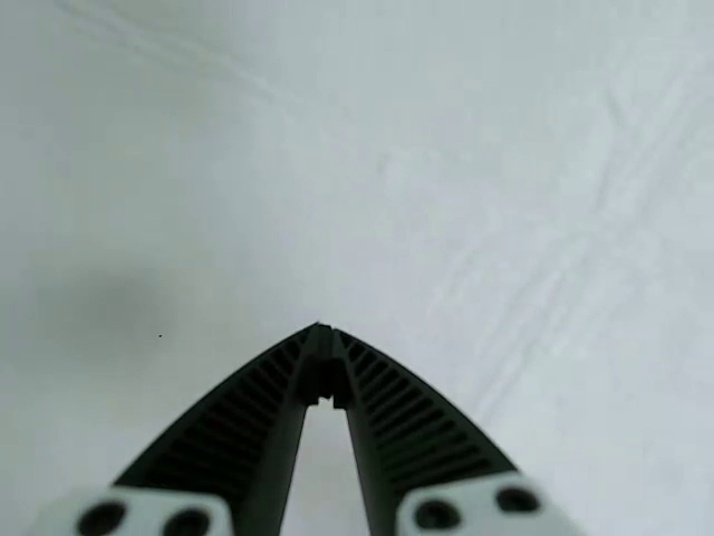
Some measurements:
point x=295, y=30 distance from viewpoint (centimetres): 18
measured depth of point x=318, y=188 (centimetres): 20
point x=389, y=493 depth from viewpoint (centimetres): 8
